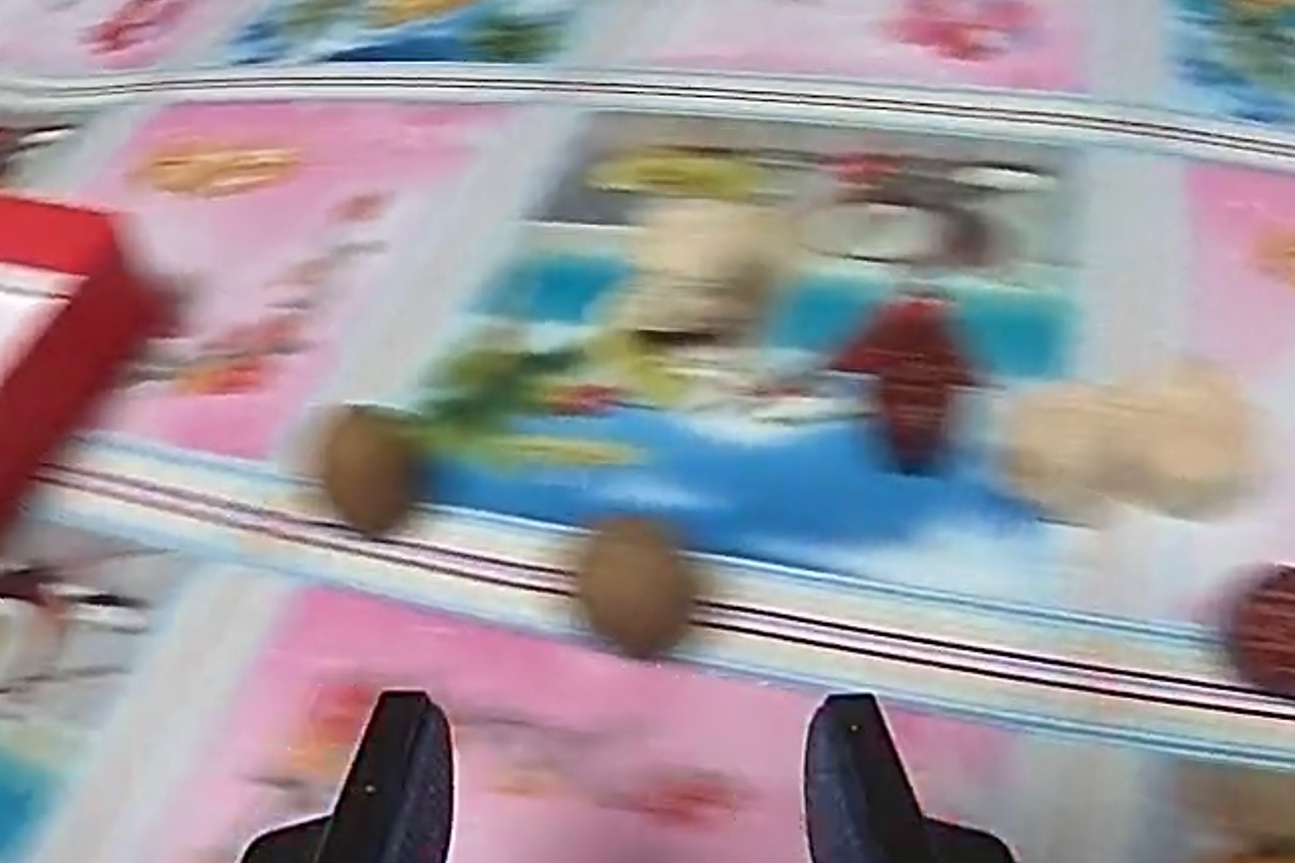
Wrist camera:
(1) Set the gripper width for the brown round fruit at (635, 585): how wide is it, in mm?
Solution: 19 millimetres
